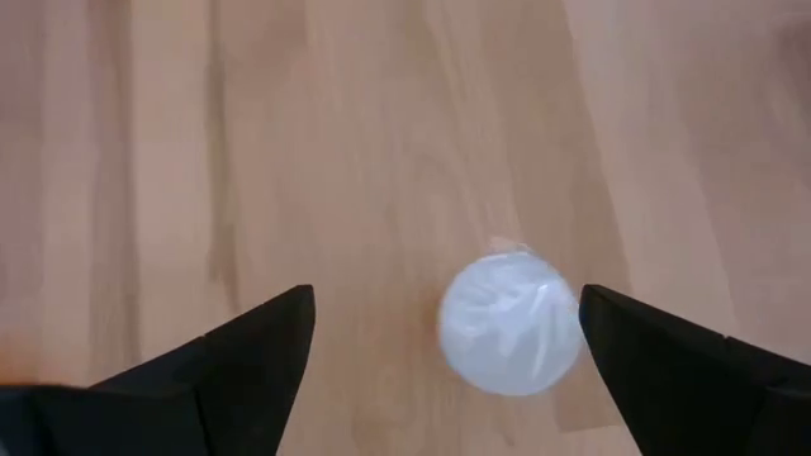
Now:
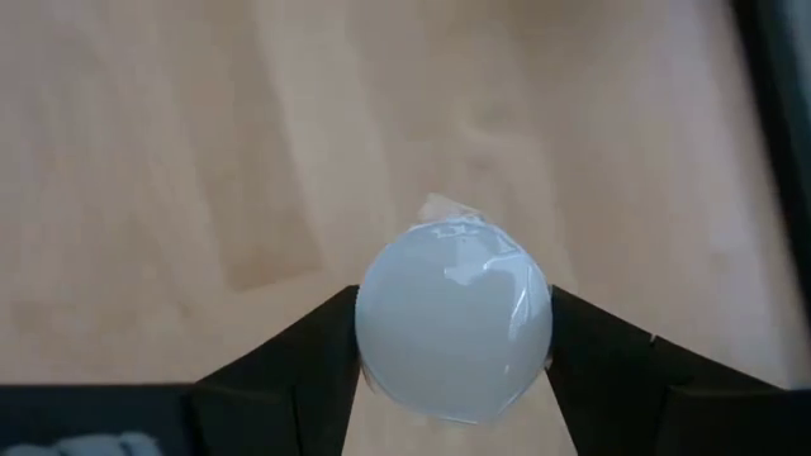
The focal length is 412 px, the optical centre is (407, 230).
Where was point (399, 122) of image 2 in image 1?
[747, 257]
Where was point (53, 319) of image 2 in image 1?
[387, 436]
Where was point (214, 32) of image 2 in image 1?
[558, 154]
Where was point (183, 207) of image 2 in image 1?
hidden
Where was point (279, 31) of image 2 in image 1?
[620, 155]
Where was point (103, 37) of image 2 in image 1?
[458, 156]
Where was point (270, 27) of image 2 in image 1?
[611, 151]
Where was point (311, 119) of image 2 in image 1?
[651, 248]
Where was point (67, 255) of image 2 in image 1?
[406, 369]
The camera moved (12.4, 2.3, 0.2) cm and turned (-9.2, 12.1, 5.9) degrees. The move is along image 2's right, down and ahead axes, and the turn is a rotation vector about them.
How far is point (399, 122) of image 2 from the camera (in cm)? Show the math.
Match in image 1: (747, 257)
Lens distortion: small
Without the rotation = (747, 257) rotated by (9.2, -12.1, -5.9) degrees = (621, 165)
Shift in x = 621 − 399 = 222 px
Pixels from centre = 621 − 407 = 214 px
Depth = (focal length × move right − pixels from centre × move ahead) / shift = (412 × 12.4 − 214 × 0.2) / 222 = (5108.8 − 42.8) / 222 = 5066 / 222 = 22.8 cm
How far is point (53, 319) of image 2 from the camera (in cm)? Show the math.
Match in image 1: (387, 436)
Lens distortion: small
Without the rotation = (387, 436) rotated by (9.2, -12.1, -5.9) degrees = (319, 368)
Shift in x = 319 − 53 = 266 px
Pixels from centre = 319 − 407 = -88 px
Depth = (focal length × move right − pixels from centre × move ahead) / shift = (412 × 12.4 − (-88) × 0.2) / 266 = (5108.8 − (-17.6)) / 266 = 5126.4 / 266 = 19.3 cm
